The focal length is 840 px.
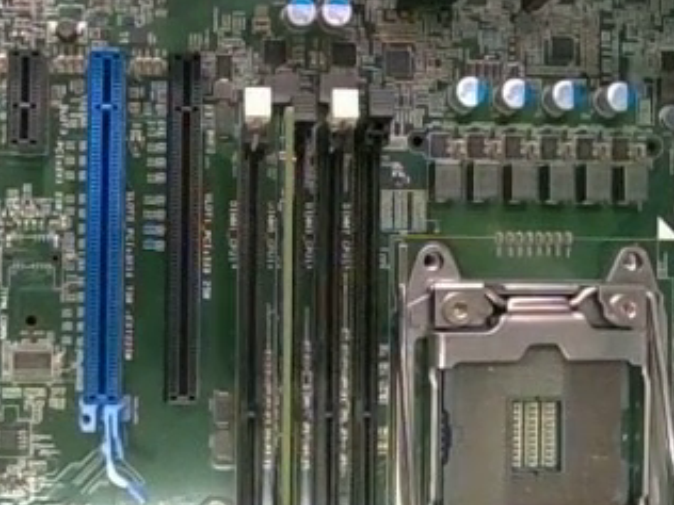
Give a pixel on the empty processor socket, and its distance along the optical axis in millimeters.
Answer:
(536, 431), 237 millimeters

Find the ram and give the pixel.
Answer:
[291, 324]

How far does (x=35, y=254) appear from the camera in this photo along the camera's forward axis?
21.6 centimetres

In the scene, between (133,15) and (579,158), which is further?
(579,158)

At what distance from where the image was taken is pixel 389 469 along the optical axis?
0.761 feet

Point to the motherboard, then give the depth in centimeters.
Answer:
(35, 239), 21.6 centimeters

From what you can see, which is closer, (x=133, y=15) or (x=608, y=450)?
(x=133, y=15)

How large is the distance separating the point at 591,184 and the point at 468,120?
3.8 cm

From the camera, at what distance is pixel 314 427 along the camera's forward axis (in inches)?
8.97

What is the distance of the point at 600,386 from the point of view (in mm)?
240

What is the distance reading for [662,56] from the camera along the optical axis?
0.805 ft

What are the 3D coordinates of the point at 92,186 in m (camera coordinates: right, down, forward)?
(-0.063, -0.017, 0.212)

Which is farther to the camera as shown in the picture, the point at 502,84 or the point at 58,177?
the point at 502,84

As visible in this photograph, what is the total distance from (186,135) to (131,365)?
6.3cm

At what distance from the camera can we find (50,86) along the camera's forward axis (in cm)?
21.5

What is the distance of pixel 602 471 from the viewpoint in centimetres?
24.0

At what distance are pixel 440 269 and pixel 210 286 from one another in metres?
0.063

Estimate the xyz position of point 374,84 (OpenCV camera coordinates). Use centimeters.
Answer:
(1.0, -4.6, 23.1)

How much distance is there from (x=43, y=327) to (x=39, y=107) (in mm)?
58

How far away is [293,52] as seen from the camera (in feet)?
0.746
